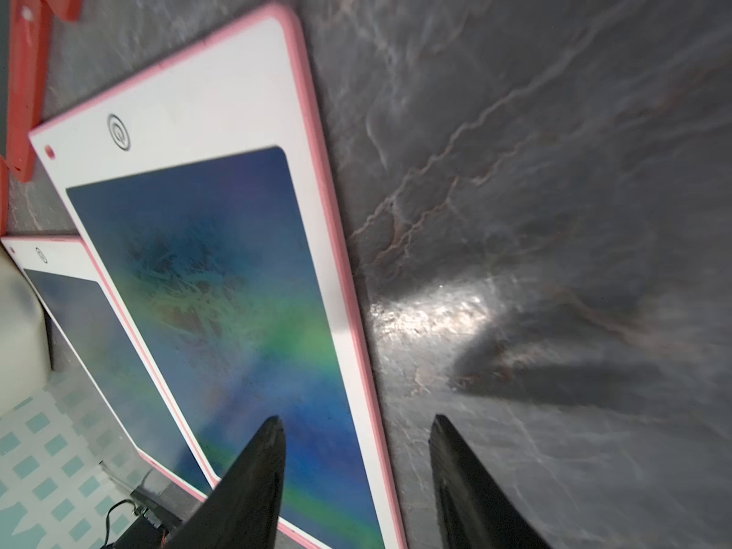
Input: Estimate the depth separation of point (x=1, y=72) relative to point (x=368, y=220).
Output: 5.7 cm
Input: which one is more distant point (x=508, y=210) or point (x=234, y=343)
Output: point (x=234, y=343)
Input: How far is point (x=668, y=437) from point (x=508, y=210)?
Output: 6.6 cm
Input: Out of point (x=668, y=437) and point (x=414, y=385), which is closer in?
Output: point (x=668, y=437)
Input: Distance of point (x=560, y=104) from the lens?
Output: 6.0 cm
